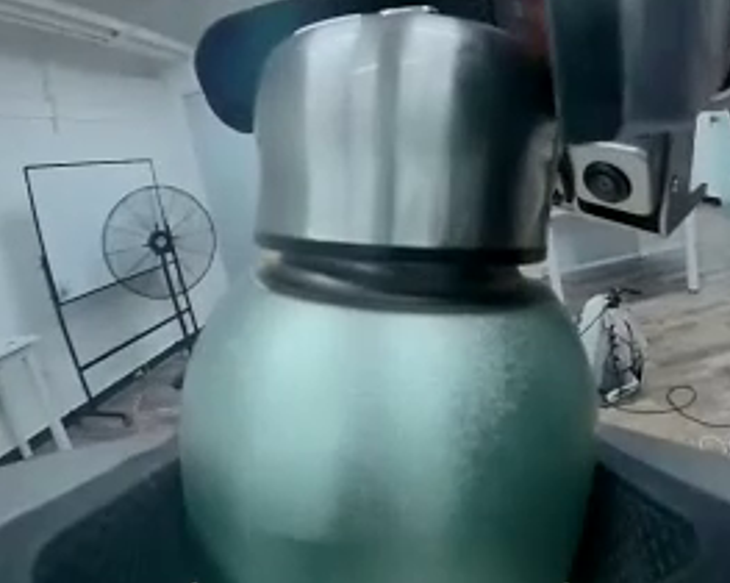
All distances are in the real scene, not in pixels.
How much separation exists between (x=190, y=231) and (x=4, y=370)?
1.667 meters

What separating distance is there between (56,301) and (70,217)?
0.556 metres

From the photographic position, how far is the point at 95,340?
9.212 ft

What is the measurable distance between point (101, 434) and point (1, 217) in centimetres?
149.3

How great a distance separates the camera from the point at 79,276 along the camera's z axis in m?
2.460

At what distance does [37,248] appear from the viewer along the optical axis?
95.45 inches

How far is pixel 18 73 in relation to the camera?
7.217 feet

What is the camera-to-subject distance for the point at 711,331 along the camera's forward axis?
6.119ft

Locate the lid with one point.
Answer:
(398, 142)

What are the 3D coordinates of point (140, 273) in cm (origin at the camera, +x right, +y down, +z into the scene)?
(-161.3, -9.6, 283.1)

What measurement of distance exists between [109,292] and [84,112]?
145.3cm

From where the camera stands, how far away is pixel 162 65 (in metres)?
3.642

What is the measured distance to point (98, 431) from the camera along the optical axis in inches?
95.01

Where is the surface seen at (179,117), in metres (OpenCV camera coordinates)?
(-1.927, -1.726, 3.852)

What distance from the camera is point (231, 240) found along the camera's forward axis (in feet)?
13.155
